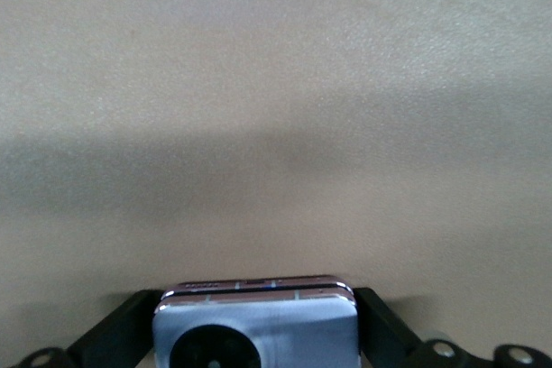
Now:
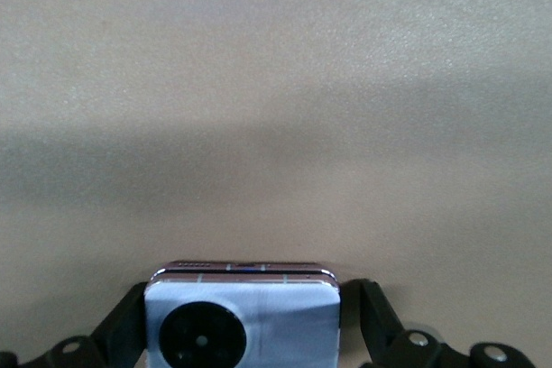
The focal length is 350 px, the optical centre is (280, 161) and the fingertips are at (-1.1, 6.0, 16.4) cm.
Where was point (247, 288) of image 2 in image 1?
[257, 307]
